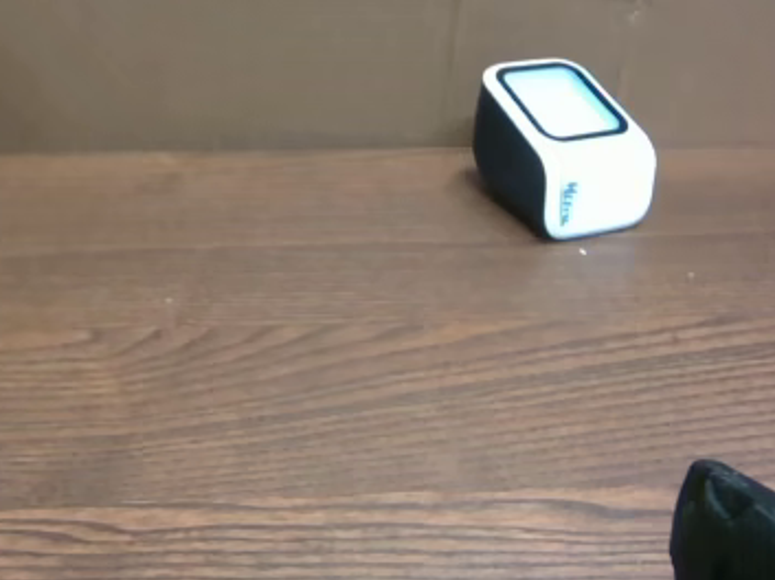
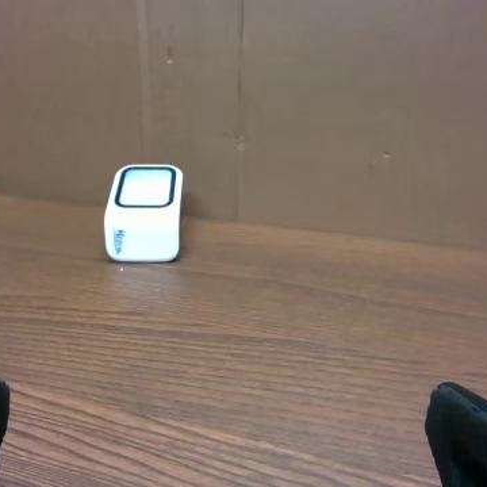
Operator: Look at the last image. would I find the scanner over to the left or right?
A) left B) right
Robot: A)
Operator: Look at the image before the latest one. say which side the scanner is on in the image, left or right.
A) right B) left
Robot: A)
